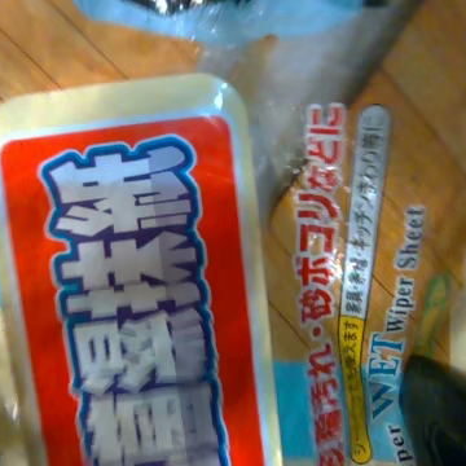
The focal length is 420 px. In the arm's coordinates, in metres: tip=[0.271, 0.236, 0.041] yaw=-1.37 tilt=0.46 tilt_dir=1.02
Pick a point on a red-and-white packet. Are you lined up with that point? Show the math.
Red-and-white packet: at (127, 272)
Spot straight below the gripper: (194, 382)
Error right in the picture ≈ -0.009 m
Error up in the picture ≈ 0.027 m
Picture right, in the arm's axes = (cos(yaw), sin(yaw)) = (cos(-1.37), sin(-1.37)) = (0.199, -0.980)
Picture up, in the arm's axes = (-sin(yaw), cos(yaw)) = (0.980, 0.199)
Move = error right × picture right + error up × picture up = -0.009 × (0.199, -0.980) + 0.027 × (0.980, 0.199) = (0.025, 0.014) m
New position = tip + move = (0.271, 0.236) + (0.025, 0.014) = (0.296, 0.250) m
Distance to move = √(0.025² + 0.014²) = 0.029 m
Lined up (within 0.02 m)? 0.029 ≥ 0.02, so no
